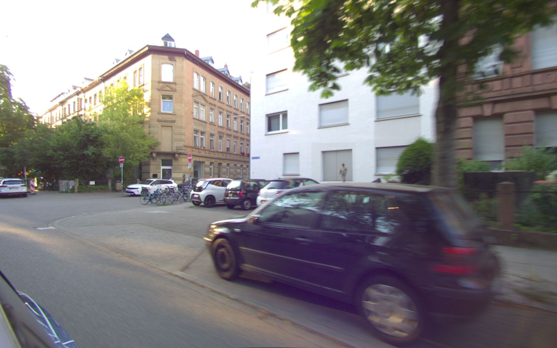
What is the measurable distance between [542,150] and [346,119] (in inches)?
339

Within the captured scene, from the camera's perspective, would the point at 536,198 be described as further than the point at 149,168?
No

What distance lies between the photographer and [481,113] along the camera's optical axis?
12.0 meters

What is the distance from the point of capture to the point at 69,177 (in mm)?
26955

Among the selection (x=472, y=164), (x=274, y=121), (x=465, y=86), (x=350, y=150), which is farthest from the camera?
(x=274, y=121)

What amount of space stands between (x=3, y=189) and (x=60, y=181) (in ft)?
28.6

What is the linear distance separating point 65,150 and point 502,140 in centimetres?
3040

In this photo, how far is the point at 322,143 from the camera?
1716 cm

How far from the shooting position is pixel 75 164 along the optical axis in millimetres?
25823

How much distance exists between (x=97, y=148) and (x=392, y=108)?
24.6 meters

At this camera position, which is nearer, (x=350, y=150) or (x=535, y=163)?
(x=535, y=163)

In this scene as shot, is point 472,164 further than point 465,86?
Yes

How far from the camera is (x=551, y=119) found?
10896 mm

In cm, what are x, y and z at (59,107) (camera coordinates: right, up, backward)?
(-4176, 1246, -5626)

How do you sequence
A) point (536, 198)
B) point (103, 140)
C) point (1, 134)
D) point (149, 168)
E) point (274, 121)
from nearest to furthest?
point (536, 198), point (274, 121), point (103, 140), point (149, 168), point (1, 134)

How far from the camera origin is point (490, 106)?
38.8ft

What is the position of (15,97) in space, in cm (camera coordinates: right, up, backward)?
(-4247, 1206, -4752)

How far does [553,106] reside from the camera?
35.0ft

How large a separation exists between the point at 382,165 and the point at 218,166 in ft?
92.4

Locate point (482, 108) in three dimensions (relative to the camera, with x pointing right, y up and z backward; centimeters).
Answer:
(865, 263, -1203)

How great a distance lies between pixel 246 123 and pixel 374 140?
3410 cm

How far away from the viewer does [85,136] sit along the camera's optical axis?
25788 millimetres

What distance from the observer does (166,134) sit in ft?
105
